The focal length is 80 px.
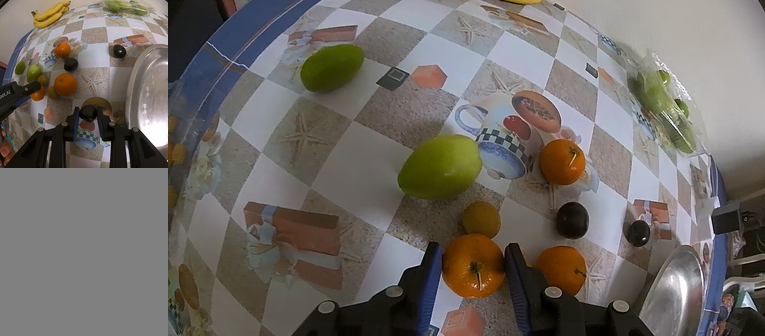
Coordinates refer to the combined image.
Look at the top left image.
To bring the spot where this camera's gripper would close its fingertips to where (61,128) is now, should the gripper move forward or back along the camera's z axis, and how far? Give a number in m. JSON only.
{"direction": "back", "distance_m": 0.060}

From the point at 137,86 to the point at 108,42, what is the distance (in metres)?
0.11

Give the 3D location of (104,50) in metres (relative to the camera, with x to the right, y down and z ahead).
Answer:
(0.042, -0.071, 0.151)

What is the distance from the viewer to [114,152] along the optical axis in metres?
0.04

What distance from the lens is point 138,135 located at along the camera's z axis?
0.05m

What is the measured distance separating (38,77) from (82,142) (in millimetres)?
180

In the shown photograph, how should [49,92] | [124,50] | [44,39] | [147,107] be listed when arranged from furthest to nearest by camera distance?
[44,39] → [49,92] → [124,50] → [147,107]

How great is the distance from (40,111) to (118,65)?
0.659ft

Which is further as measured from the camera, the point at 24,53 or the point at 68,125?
the point at 24,53

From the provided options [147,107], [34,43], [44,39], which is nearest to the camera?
[147,107]

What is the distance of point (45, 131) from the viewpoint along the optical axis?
6.5 centimetres

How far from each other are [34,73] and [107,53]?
0.17m

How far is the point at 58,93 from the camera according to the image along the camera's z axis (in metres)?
0.13

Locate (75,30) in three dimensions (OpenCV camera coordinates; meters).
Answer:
(-0.028, -0.158, 0.196)

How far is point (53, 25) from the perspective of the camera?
0.26m

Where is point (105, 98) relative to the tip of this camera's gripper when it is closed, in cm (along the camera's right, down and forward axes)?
(2.9, -2.0, 0.2)

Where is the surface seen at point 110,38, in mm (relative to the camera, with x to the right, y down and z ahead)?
(59, -105, 153)

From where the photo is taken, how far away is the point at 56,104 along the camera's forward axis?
155 mm

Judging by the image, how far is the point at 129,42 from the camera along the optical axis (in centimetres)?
13.7

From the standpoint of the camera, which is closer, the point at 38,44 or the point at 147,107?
the point at 147,107

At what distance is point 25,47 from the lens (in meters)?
0.30

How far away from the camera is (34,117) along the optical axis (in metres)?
0.17

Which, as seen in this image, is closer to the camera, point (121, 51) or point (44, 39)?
point (121, 51)

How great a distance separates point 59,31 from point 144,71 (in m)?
0.27

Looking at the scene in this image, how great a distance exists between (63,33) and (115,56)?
0.18 m

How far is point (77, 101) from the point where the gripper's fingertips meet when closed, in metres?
0.03

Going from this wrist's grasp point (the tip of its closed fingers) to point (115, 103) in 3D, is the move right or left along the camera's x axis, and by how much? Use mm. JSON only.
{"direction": "right", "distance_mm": 45}
